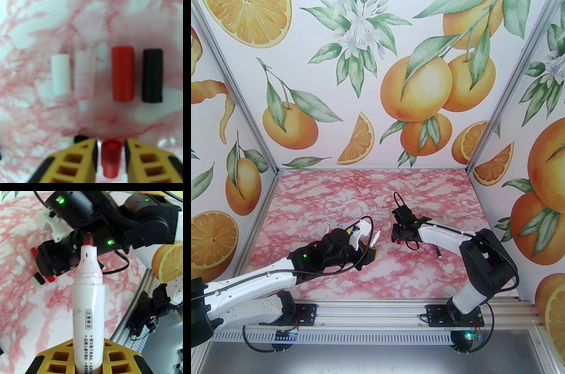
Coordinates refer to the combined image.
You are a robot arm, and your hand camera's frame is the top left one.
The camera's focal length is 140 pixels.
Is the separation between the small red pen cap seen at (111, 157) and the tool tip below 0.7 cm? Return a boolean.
False
